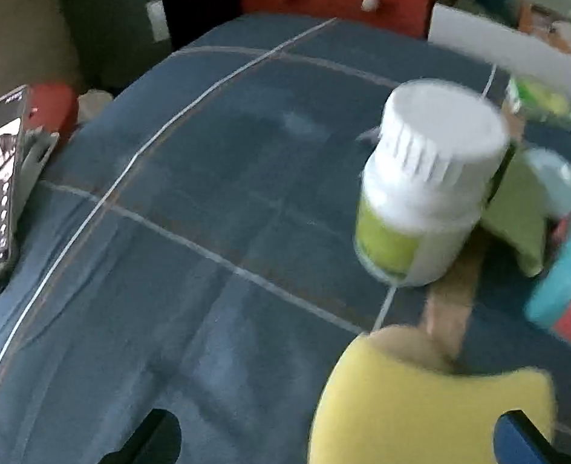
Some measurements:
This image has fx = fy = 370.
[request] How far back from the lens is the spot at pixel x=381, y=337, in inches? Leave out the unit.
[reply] 6.5
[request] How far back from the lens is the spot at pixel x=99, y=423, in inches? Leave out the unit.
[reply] 6.4
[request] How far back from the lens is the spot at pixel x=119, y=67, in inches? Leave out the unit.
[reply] 30.0
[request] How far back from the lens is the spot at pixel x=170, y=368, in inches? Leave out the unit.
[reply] 7.0
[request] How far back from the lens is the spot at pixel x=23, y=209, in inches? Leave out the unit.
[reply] 10.3
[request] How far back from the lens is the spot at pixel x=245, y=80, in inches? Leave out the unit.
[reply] 12.7
